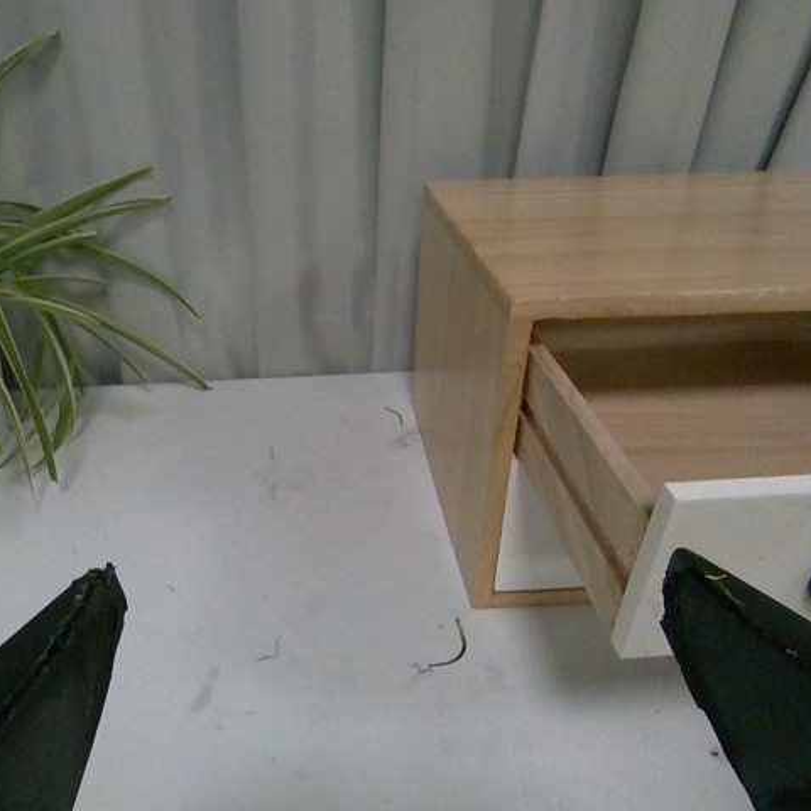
Tell me whether the drawer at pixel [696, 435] sits left of the fingers. Answer in JSON.
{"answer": false}
